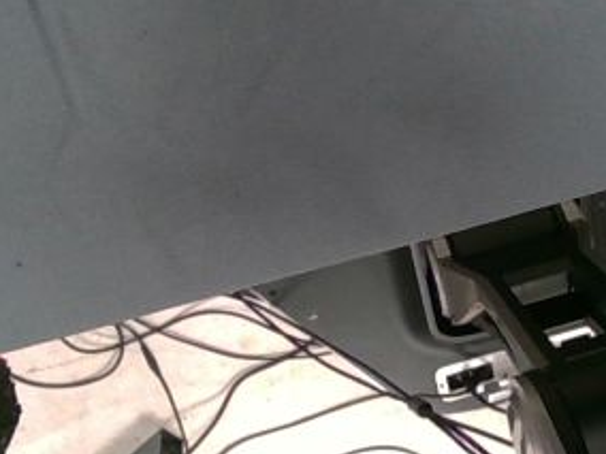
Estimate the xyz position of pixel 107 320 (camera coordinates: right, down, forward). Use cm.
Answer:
(-5.9, 2.9, 26.0)

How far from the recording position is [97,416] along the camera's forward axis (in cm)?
118.0

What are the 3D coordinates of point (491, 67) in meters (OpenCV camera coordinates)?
(0.054, -0.046, 0.234)

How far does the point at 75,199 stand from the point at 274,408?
99.2 cm

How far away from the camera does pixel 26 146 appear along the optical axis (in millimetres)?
231

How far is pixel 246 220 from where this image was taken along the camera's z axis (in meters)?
0.249

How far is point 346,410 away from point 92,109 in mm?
1029

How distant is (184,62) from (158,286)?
71 mm

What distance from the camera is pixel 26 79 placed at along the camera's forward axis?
8.72 inches

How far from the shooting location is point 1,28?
0.702 ft

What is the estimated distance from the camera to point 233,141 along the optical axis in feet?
0.777

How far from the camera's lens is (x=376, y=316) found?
895 mm

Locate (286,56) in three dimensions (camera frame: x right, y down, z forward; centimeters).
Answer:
(-0.4, -4.6, 22.6)

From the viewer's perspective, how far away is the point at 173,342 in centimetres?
113.6

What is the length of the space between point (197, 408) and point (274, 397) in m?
0.108

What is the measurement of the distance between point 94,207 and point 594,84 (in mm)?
149

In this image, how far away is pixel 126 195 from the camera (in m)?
0.241

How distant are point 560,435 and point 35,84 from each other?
0.400m
